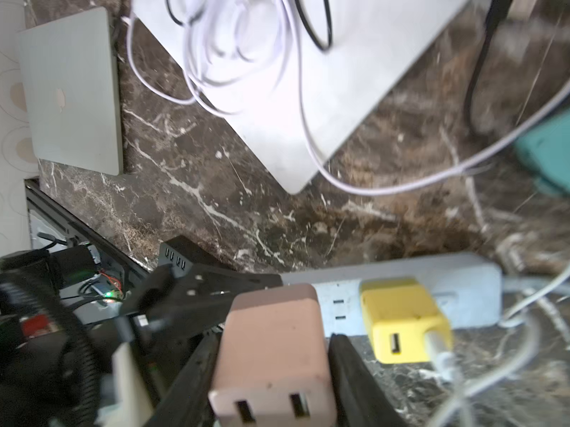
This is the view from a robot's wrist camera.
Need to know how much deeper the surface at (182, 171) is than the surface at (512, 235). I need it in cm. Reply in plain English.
My estimate is 13.4cm.
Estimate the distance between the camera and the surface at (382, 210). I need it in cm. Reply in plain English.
21.7cm.
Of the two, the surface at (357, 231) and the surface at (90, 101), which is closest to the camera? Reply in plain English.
The surface at (357, 231).
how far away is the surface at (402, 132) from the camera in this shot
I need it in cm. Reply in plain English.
Roughly 19.9cm from the viewpoint.
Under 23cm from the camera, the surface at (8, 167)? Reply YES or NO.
NO
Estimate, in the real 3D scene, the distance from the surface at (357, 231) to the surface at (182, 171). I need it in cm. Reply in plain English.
Around 23.4cm.
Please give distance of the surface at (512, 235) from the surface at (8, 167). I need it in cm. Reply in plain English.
I'd say 87.5cm.
